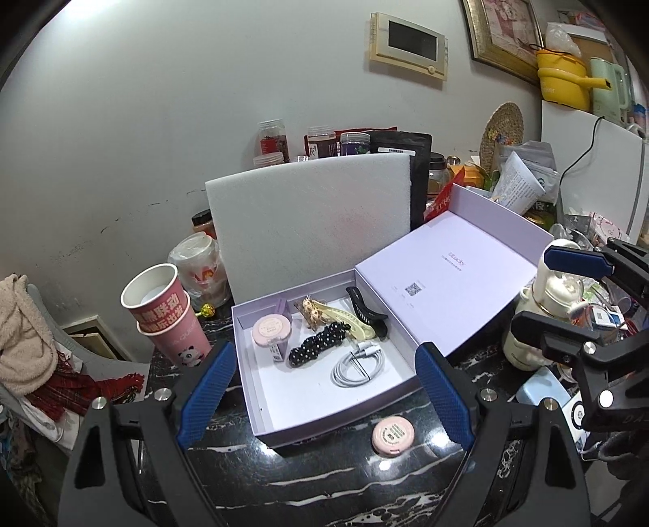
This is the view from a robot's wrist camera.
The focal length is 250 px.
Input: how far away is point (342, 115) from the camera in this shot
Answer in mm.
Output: 499 millimetres.
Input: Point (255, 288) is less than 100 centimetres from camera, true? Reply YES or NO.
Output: YES.
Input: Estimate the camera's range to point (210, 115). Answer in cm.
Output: 42.8 centimetres.
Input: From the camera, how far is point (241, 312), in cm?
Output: 38.8 centimetres.
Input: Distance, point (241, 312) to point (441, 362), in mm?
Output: 352 millimetres.
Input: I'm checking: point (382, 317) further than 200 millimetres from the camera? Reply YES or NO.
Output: YES.
